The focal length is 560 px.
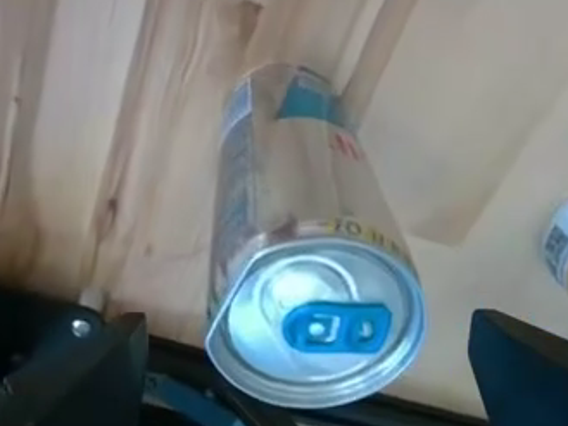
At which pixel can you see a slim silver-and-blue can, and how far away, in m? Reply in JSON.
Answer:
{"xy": [285, 168], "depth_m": 0.145}

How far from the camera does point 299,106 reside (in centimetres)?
18.6

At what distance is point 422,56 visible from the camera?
237mm

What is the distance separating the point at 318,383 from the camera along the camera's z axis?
140mm

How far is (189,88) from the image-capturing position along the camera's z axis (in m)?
0.237

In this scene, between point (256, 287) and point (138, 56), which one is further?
point (138, 56)

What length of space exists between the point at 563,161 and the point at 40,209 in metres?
0.245

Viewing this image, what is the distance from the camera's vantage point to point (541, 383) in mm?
84

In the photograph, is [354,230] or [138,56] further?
[138,56]

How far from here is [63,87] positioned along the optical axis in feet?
0.763

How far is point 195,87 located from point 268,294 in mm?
136

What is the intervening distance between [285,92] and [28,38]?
0.109 m

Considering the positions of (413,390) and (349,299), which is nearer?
(349,299)

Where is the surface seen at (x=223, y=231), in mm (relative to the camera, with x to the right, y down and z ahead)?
(-15, 5, 141)

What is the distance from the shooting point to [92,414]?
0.077m

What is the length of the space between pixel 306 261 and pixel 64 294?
0.657 feet

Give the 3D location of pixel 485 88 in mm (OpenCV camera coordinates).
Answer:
(86, -53, 245)

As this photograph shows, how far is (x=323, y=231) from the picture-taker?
0.121m
